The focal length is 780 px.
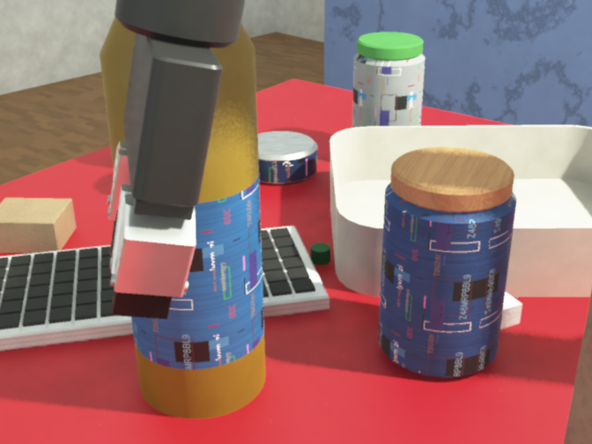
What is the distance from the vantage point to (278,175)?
33.07 inches

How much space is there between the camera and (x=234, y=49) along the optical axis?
0.42m

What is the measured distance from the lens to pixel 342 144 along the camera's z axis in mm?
821

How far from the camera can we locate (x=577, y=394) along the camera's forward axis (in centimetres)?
27.9

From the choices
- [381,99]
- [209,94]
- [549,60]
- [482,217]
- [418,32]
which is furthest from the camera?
[418,32]

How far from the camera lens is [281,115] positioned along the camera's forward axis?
106.1cm

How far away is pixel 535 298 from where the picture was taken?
0.64 meters

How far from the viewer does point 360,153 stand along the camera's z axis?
83.8 centimetres

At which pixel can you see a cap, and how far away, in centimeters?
(320, 254), 68.6 centimeters

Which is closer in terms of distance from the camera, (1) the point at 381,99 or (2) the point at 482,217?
(2) the point at 482,217

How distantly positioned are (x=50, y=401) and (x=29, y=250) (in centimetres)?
22.3

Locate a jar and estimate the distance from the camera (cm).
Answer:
(388,80), 83.0 cm

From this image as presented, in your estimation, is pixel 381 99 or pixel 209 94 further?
pixel 381 99

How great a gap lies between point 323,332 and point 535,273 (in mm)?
180

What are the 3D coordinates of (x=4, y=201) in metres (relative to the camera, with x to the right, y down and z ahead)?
(-0.277, -0.020, 0.742)

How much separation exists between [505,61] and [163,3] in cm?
173.8

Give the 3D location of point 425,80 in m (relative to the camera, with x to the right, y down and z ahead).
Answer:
(0.341, -0.373, 2.061)

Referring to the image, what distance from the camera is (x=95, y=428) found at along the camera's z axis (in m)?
0.50

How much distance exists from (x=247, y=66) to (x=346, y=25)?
5.864 ft

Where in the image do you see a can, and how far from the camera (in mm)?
(285, 158), 834 mm
